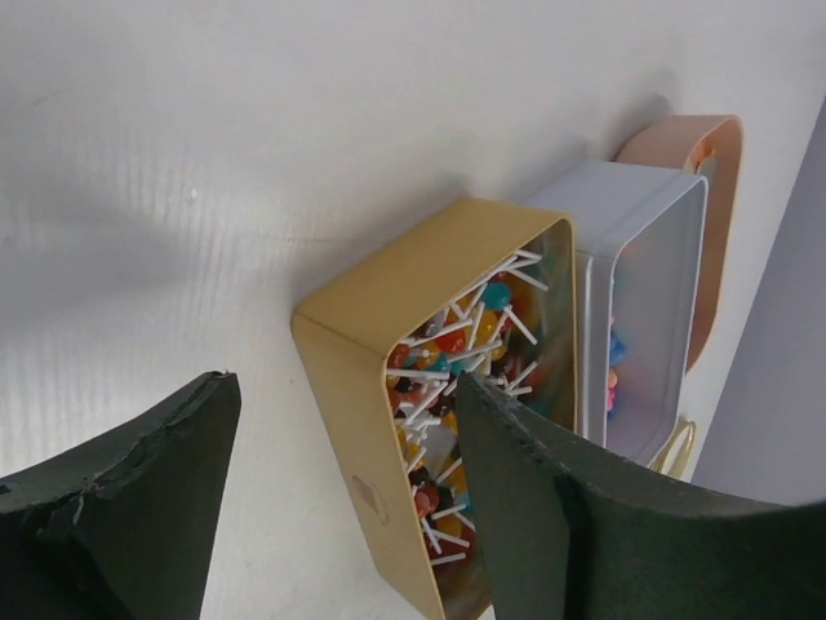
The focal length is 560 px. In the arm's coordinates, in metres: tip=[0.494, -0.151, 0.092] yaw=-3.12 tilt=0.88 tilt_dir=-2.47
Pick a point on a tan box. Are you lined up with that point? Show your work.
Tan box: pixel (363, 313)
Spot straight below the gripper: (216, 318)
Error right in the image ≈ 0.042 m
Error up in the image ≈ -0.002 m
Image right, in the arm's axes = (cos(yaw), sin(yaw)) = (cos(-3.12), sin(-3.12)) = (-1.000, -0.022)
Image up, in the arm's axes = (-sin(yaw), cos(yaw)) = (0.022, -1.000)
Move = error right × image right + error up × image up = 0.042 × (-1.000, -0.022) + (-0.002) × (0.022, -1.000) = (-0.042, 0.001) m
Target = tip + move = (0.494, -0.151) + (-0.042, 0.001) = (0.452, -0.150) m
Length of the move = √((-0.042)² + 0.001²) = 0.042 m
Lined up (within 0.02 m)? 0.042 ≥ 0.02, so no
